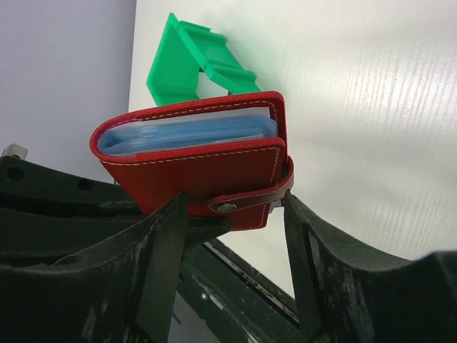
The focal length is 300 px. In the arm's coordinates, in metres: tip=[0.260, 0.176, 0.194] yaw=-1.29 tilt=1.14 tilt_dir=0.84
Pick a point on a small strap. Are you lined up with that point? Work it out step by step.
Small strap: at (237, 201)
Spot straight below the gripper: (250, 198)
Error right in the picture ~ -0.002 m
Error up in the picture ~ -0.001 m
Picture right, in the arm's axes = (cos(yaw), sin(yaw)) = (cos(-1.29), sin(-1.29)) = (0.277, -0.961)
Picture up, in the arm's axes = (-sin(yaw), cos(yaw)) = (0.961, 0.277)
Move = error right * picture right + error up * picture up = -0.002 * (0.277, -0.961) + (-0.001) * (0.961, 0.277) = (-0.002, 0.002) m
Target = tip + move = (0.260, 0.176) + (-0.002, 0.002) = (0.258, 0.178) m
Length of the move = sqrt((-0.002)**2 + 0.002**2) = 0.003 m
Lined up (within 0.02 m)? 0.003 < 0.02, so yes
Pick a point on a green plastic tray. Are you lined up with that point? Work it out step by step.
Green plastic tray: at (189, 48)
Spot straight below the gripper: (250, 198)
Error right in the picture ~ -0.207 m
Error up in the picture ~ 0.160 m
Picture right, in the arm's axes = (cos(yaw), sin(yaw)) = (cos(-1.29), sin(-1.29)) = (0.277, -0.961)
Picture up, in the arm's axes = (-sin(yaw), cos(yaw)) = (0.961, 0.277)
Move = error right * picture right + error up * picture up = -0.207 * (0.277, -0.961) + 0.160 * (0.961, 0.277) = (0.096, 0.243) m
Target = tip + move = (0.260, 0.176) + (0.096, 0.243) = (0.356, 0.419) m
Length of the move = sqrt(0.096**2 + 0.243**2) = 0.261 m
Lined up (within 0.02 m)? 0.261 >= 0.02, so no
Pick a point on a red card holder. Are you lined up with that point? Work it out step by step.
Red card holder: at (232, 180)
Spot straight below the gripper: (250, 198)
Error right in the picture ~ 0.009 m (as if seen from straight overhead; perspective puts the point's pixel left of the landing spot)
Error up in the picture ~ 0.011 m
Picture right, in the arm's axes = (cos(yaw), sin(yaw)) = (cos(-1.29), sin(-1.29)) = (0.277, -0.961)
Picture up, in the arm's axes = (-sin(yaw), cos(yaw)) = (0.961, 0.277)
Move = error right * picture right + error up * picture up = 0.009 * (0.277, -0.961) + 0.011 * (0.961, 0.277) = (0.013, -0.006) m
Target = tip + move = (0.260, 0.176) + (0.013, -0.006) = (0.273, 0.170) m
Length of the move = sqrt(0.013**2 + (-0.006)**2) = 0.014 m
Lined up (within 0.02 m)? 0.014 < 0.02, so yes
